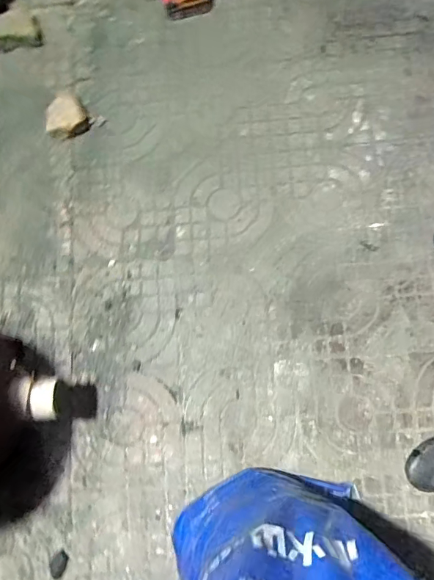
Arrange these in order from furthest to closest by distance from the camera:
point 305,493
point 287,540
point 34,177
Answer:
1. point 34,177
2. point 305,493
3. point 287,540

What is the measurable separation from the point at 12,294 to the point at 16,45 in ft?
2.261

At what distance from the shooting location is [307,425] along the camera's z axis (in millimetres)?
926

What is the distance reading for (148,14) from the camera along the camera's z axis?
3.798 feet

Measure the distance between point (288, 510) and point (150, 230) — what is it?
0.673 metres

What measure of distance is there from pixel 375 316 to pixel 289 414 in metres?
0.295

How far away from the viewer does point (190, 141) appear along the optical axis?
108.5cm

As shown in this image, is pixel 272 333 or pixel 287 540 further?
pixel 272 333

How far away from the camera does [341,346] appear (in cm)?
95.2

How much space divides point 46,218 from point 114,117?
1.064 ft

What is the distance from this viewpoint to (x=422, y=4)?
1.132m

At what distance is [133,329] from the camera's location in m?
0.990

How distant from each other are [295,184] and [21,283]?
0.703m

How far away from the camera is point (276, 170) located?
1043 millimetres

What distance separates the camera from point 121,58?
1.154 meters

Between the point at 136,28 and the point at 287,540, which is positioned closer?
the point at 287,540

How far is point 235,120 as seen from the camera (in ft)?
3.527

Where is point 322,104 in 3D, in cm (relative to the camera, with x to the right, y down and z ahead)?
(26.9, -47.0, 107.3)

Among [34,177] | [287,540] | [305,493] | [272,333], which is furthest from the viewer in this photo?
[34,177]

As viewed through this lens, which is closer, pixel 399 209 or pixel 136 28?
pixel 399 209

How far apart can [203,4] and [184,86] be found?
0.259 meters

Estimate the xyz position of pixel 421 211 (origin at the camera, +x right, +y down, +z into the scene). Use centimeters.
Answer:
(48.3, -18.5, 100.1)

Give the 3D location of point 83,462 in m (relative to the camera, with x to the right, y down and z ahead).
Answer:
(-0.294, 0.380, 0.934)
